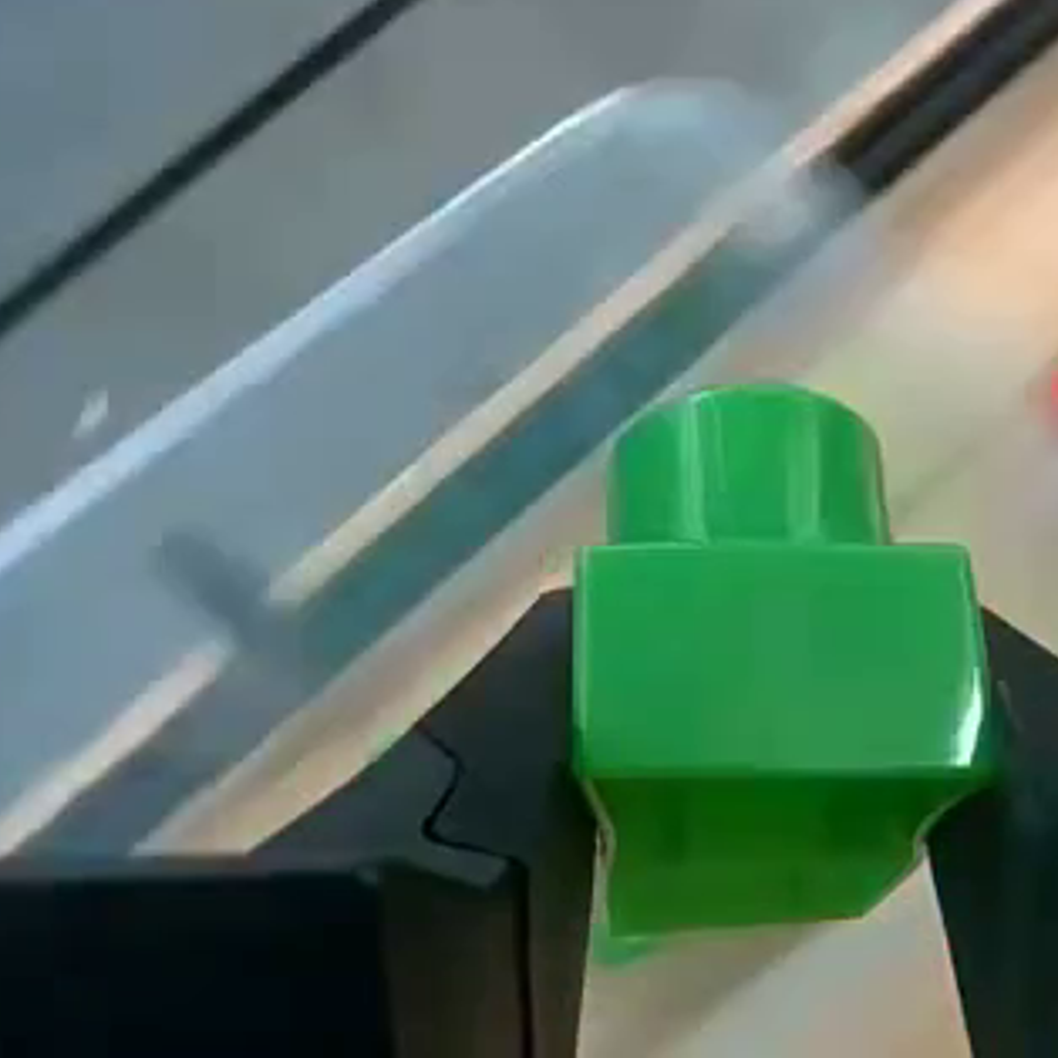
> Give your best guess for how wide the green block near (776,635) is. Report lengths in cm.
3.1 cm
> How far is the green block near (776,635) from me, looking through this camera? Report lengths in cm.
8.3 cm
